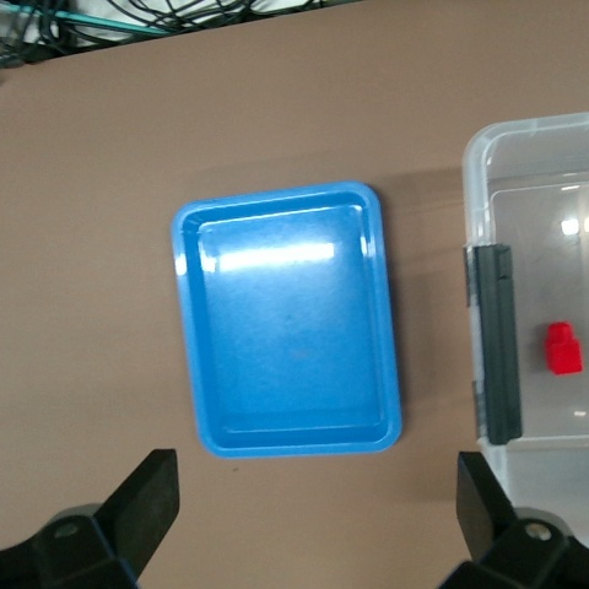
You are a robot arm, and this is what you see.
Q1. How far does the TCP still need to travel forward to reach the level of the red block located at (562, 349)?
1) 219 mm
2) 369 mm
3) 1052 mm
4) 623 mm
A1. 2) 369 mm

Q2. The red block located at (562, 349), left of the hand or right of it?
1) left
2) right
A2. 2) right

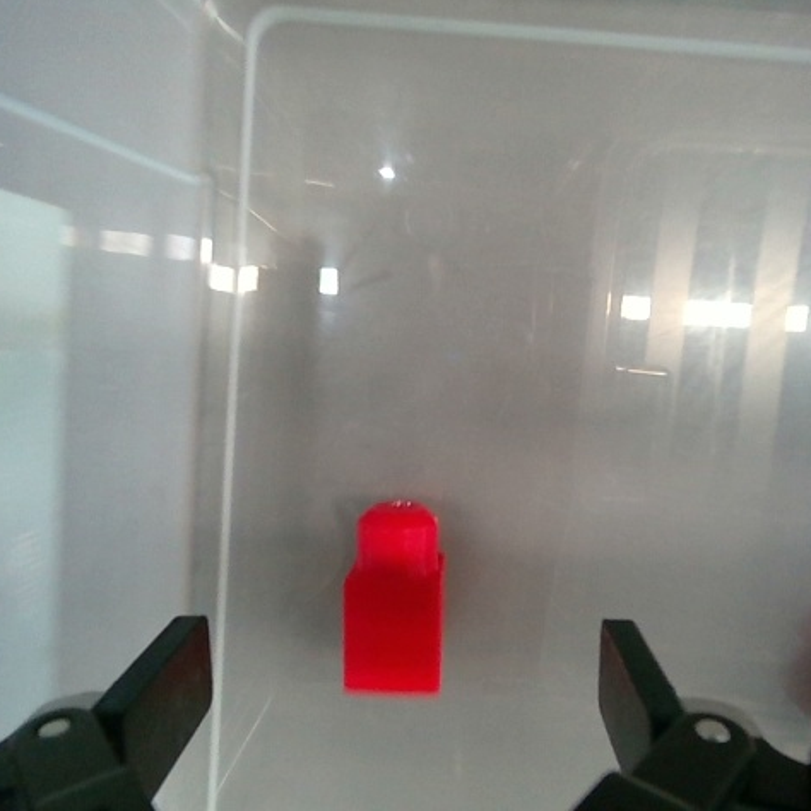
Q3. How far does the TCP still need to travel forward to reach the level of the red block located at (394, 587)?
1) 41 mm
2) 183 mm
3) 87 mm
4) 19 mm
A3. 1) 41 mm

